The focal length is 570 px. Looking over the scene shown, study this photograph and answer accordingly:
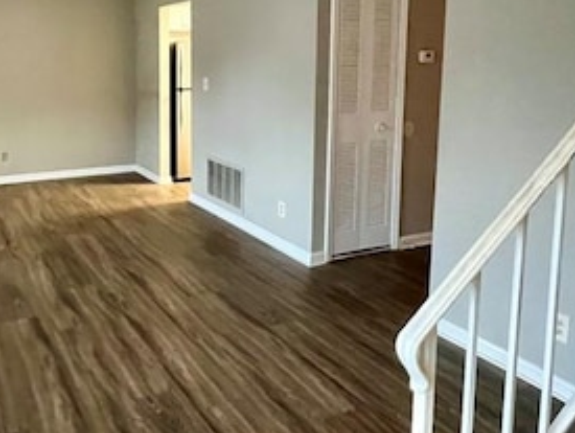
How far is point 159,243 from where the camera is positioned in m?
4.56

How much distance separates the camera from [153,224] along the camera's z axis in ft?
16.5

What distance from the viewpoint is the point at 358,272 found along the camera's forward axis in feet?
14.1

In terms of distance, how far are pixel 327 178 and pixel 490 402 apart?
1740mm

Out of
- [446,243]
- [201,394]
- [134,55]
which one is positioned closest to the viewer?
[201,394]

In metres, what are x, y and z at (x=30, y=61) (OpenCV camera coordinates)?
(-2.94, -1.76, 5.90)

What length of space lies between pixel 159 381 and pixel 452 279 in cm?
178

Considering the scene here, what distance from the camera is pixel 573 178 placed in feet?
8.95

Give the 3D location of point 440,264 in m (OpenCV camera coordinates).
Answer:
(0.76, 0.22, 3.45)

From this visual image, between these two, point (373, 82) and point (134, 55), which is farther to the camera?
point (134, 55)

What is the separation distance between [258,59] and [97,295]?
2.22 m

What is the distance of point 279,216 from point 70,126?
10.8ft

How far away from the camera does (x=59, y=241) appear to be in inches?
175

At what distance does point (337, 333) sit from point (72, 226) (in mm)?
2589

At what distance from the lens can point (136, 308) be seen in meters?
3.44

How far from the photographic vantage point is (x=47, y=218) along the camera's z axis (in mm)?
4992

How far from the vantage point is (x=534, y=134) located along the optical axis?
2866 mm

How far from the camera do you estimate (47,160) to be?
6356mm

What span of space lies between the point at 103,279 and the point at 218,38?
2.40 meters

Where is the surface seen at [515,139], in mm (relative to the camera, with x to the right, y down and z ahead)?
(1000, -386, 2940)

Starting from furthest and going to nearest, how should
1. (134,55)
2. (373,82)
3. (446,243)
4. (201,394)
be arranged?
(134,55)
(373,82)
(446,243)
(201,394)
